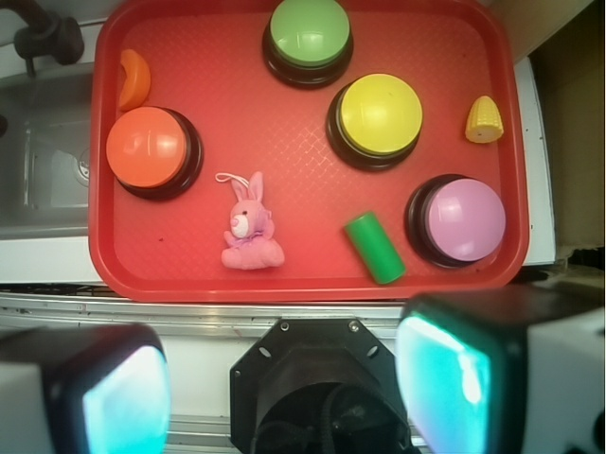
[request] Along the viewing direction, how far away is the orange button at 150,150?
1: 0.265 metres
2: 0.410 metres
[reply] 1
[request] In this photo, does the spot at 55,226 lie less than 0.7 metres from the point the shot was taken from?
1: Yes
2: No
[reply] 1
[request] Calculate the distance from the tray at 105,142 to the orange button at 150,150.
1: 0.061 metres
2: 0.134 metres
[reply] 1
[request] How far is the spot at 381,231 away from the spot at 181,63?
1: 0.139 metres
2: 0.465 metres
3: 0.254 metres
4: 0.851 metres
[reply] 3
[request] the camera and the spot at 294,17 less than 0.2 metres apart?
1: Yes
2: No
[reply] 2
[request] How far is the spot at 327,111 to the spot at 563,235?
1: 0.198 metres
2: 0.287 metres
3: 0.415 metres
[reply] 2
